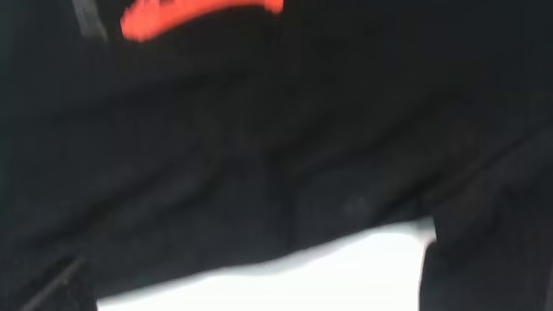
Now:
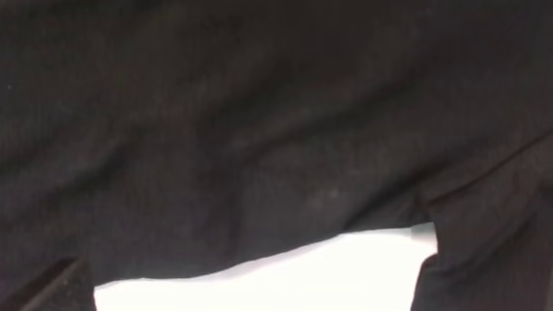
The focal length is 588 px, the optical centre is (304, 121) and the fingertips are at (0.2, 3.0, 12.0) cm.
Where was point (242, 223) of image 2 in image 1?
[296, 222]
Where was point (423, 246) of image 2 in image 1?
[426, 233]
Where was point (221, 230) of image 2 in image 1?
[281, 230]
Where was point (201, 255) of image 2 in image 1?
[268, 247]
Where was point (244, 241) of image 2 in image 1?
[298, 237]
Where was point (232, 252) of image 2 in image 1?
[290, 244]
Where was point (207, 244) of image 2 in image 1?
[272, 239]
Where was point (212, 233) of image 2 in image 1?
[275, 232]
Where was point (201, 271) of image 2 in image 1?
[267, 259]
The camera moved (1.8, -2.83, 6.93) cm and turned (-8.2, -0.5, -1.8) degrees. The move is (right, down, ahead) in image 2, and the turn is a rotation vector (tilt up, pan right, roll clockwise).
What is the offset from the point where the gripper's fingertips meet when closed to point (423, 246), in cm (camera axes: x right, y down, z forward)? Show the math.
Same point in image 1: (426, 233)
Lens distortion: small
Corrected for the turn = (426, 233) rotated by (8.2, 0.5, 1.8) degrees = (427, 151)
Parallax in y = 151 − 246 = -95 px
Pixels from centre = 151 − 121 = 30 px
Depth = (focal length × move down − pixels from centre × move ahead) ÷ parallax = (588 × (-2.83) − 30 × 6.93) ÷ (-95) = (-1664.04 − 207.9) ÷ (-95) = -1871.94 ÷ (-95) = 19.7 cm
Right of the camera = (x − centre x) × depth ÷ focal length = (423 − 304) × 19.7 ÷ 588 = 4.0 cm
Down from the camera = (y − centre y) × depth ÷ focal length = (246 − 121) × 19.7 ÷ 588 = 4.2 cm
Offset = (right, down, depth) − fingertips = (4.0, 4.2, 19.7) − (0.2, 3.0, 12.0) = (3.8, 1.2, 7.7) cm
Would closing now pinch that exact spot? no
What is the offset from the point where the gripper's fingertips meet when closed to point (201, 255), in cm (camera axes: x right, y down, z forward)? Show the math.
Same point in image 1: (268, 247)
Lens distortion: small
Corrected for the turn = (268, 247) rotated by (8.2, 0.5, 1.8) degrees = (271, 160)
Parallax in y = 160 − 255 = -95 px
Pixels from centre = 160 − 121 = 39 px
Depth = (focal length × move down − pixels from centre × move ahead) ÷ parallax = (588 × (-2.83) − 39 × 6.93) ÷ (-95) = (-1664.04 − 270.27) ÷ (-95) = -1934.31 ÷ (-95) = 20.4 cm
Right of the camera = (x − centre x) × depth ÷ focal length = (201 − 304) × 20.4 ÷ 588 = -3.6 cm
Down from the camera = (y − centre y) × depth ÷ focal length = (255 − 121) × 20.4 ÷ 588 = 4.6 cm
Offset = (right, down, depth) − fingertips = (-3.6, 4.6, 20.4) − (0.2, 3.0, 12.0) = (-3.8, 1.6, 8.4) cm
Would closing now pinch that exact spot? no
